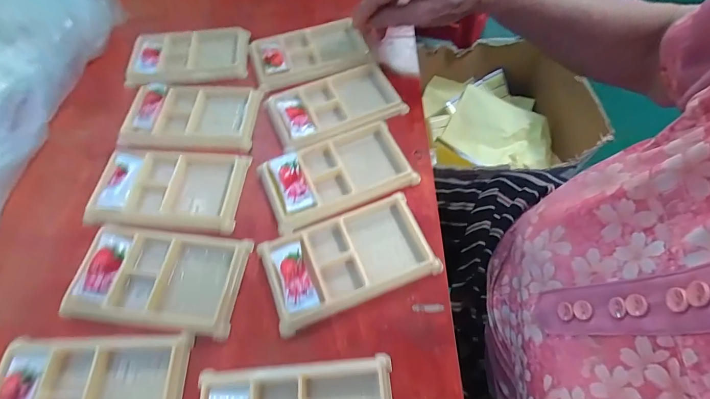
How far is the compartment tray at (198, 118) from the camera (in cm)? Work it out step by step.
Edges: (126, 115), (256, 121)
Physical size ≈ 13.8 cm
Size in pixels = √((256 − 126)² + (121 − 115)²) = 130 px
Focal length ≈ 360 px
Depth = focal length × physical size ÷ size in pixels = 360 × 13.8 ÷ 130 = 38.2 cm
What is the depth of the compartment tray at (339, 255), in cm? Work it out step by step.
Edges: (271, 292), (420, 229)
Physical size ≈ 13.5 cm
Size in pixels = √((420 − 271)² + (292 − 229)²) = 162 px
Depth = focal length × physical size ÷ size in pixels = 360 × 13.5 ÷ 162 = 30.0 cm
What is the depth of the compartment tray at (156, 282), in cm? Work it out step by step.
Edges: (78, 268), (238, 292)
Physical size ≈ 13.4 cm
Size in pixels = √((238 − 78)² + (292 − 268)²) = 162 px
Depth = focal length × physical size ÷ size in pixels = 360 × 13.4 ÷ 162 = 29.8 cm
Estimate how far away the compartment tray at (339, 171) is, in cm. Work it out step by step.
Edges: (269, 201), (401, 151)
Physical size ≈ 13.5 cm
Size in pixels = √((401 − 269)² + (201 − 151)²) = 141 px
Depth = focal length × physical size ÷ size in pixels = 360 × 13.5 ÷ 141 = 34.5 cm
